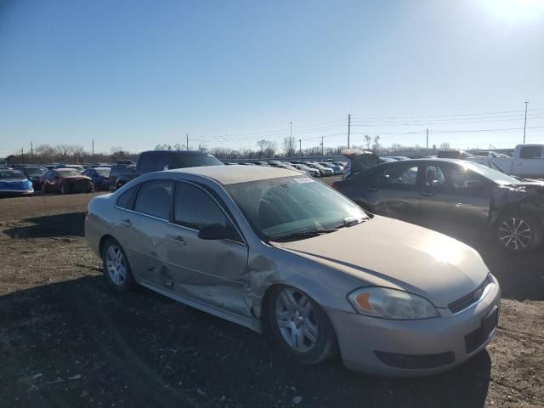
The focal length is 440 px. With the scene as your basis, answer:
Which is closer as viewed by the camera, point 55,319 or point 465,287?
point 465,287

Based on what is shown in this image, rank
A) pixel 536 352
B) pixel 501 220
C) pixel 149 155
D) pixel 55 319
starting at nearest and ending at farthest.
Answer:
pixel 536 352
pixel 55 319
pixel 501 220
pixel 149 155

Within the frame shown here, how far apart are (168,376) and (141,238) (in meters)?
1.79

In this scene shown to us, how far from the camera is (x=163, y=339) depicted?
149 inches

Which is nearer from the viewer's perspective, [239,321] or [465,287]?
[465,287]

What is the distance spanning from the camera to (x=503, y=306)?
4402 mm

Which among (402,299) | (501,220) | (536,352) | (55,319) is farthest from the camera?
(501,220)

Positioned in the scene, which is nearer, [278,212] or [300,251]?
[300,251]

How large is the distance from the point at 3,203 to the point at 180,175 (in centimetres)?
1607

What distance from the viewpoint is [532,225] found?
638cm

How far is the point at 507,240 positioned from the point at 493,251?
28 centimetres

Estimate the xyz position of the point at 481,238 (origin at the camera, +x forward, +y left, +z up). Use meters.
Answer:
(6.91, -3.29, -0.54)

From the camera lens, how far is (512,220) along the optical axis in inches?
257

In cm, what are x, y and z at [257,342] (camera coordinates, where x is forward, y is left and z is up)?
(370, 12, -116)

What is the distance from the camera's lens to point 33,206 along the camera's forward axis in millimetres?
15477

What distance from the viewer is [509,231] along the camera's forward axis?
21.5 feet

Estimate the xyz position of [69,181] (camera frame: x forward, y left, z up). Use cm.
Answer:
(2377, 1095, 122)

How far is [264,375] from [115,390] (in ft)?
3.39

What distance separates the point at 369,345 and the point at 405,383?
0.44 metres

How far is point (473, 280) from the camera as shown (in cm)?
319

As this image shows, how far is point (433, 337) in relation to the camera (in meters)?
2.74

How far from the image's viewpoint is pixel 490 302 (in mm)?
3164

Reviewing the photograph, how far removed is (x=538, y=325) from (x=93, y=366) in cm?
379
